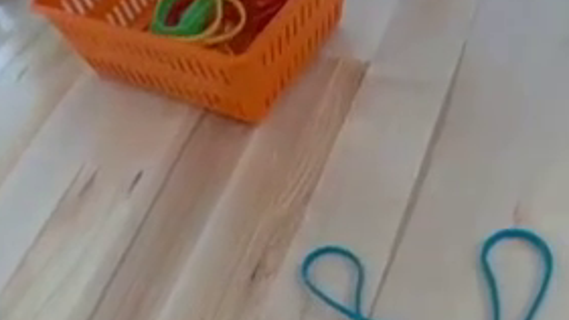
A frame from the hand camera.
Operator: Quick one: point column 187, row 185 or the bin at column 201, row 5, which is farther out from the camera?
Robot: the bin at column 201, row 5
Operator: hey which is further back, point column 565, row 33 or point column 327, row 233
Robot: point column 565, row 33
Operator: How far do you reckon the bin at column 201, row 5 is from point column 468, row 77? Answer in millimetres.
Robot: 157 mm
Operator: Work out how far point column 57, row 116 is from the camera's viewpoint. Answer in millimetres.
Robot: 388 mm
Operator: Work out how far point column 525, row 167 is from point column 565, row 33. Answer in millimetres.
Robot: 89 mm
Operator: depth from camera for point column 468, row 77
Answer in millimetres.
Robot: 345 mm
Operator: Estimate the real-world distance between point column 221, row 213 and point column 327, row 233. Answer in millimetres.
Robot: 53 mm
